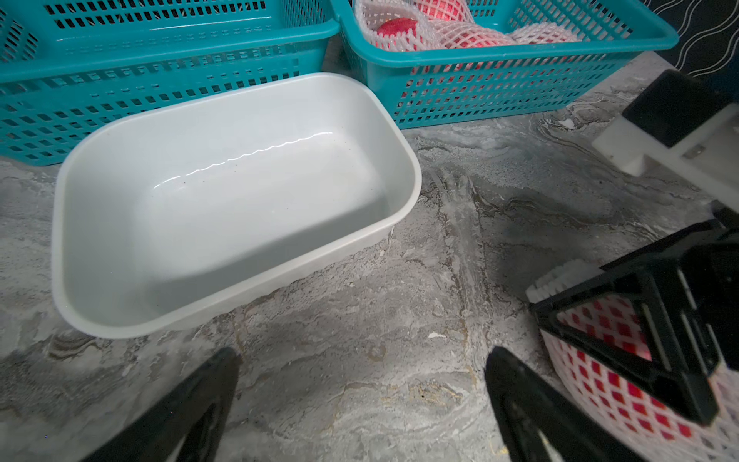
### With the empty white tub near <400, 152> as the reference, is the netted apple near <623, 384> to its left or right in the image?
Right.

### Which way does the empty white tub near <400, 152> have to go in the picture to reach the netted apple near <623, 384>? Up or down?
Down.

